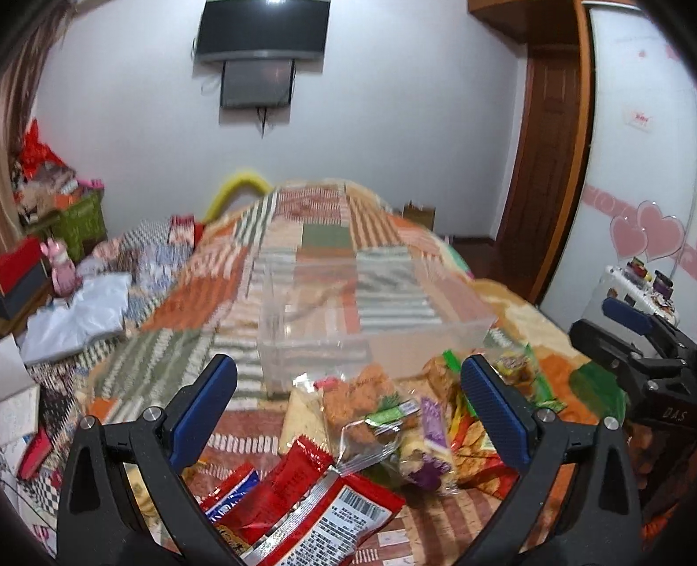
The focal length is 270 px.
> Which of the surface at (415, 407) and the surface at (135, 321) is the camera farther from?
The surface at (135, 321)
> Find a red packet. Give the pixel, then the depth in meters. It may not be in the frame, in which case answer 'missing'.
(322, 511), 0.115m
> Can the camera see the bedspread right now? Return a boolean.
True
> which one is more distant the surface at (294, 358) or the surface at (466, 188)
The surface at (466, 188)
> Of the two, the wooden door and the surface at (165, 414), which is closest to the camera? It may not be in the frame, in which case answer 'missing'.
The surface at (165, 414)
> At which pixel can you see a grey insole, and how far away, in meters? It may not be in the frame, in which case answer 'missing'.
missing
